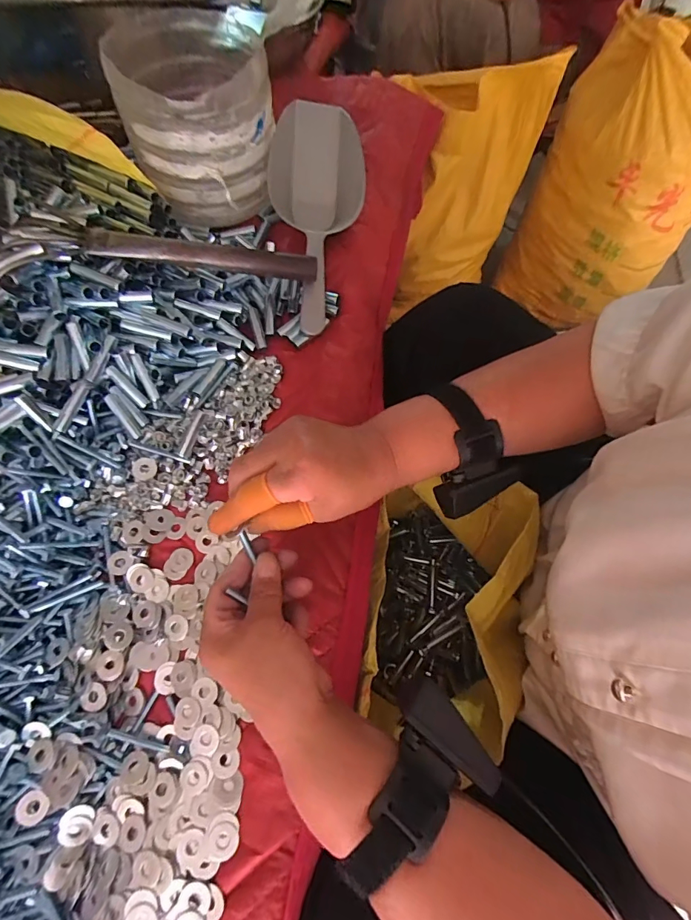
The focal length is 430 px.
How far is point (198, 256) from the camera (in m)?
0.431
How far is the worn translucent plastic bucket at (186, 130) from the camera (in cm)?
47.9
